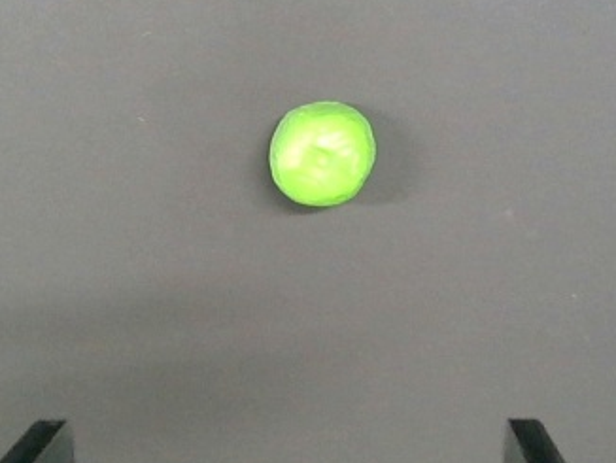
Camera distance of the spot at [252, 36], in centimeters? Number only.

54.2

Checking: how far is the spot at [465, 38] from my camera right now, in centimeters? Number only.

53.8

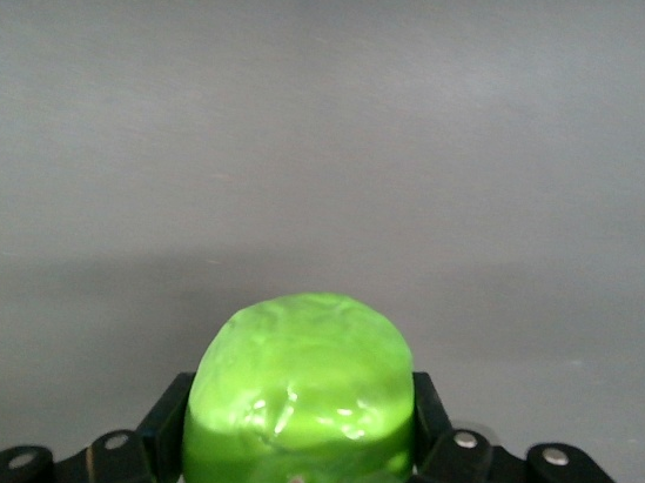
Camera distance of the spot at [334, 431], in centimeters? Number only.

13.4

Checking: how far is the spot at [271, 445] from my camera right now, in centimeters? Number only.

13.2

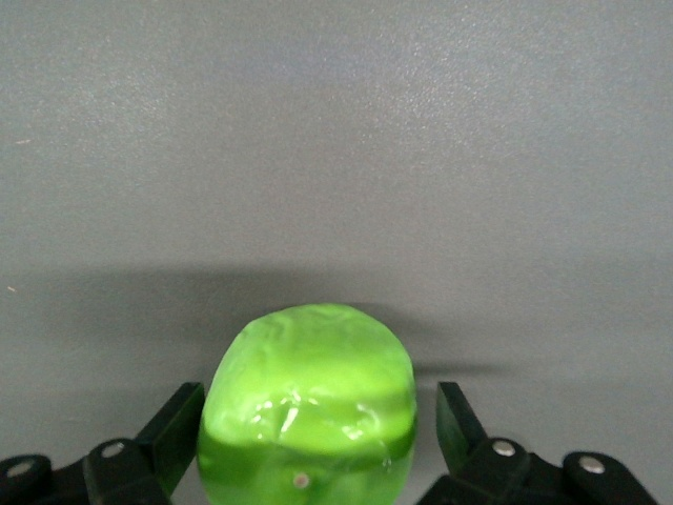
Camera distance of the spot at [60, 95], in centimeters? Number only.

16.5

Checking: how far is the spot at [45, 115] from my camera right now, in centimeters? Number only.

16.6

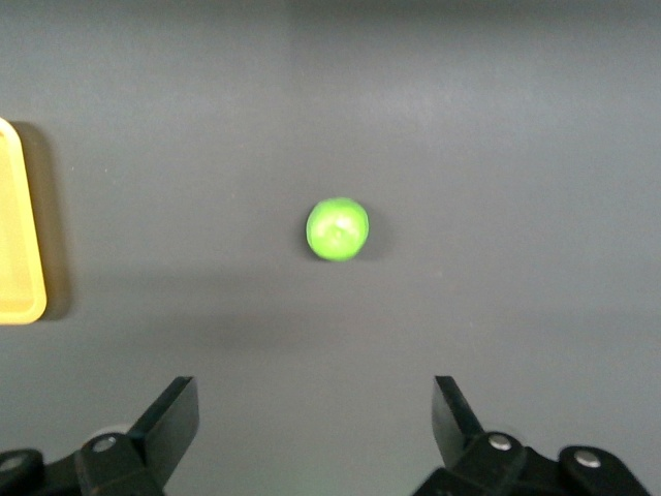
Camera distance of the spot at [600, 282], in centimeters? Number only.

54.1

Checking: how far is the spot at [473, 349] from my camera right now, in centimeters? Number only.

56.2

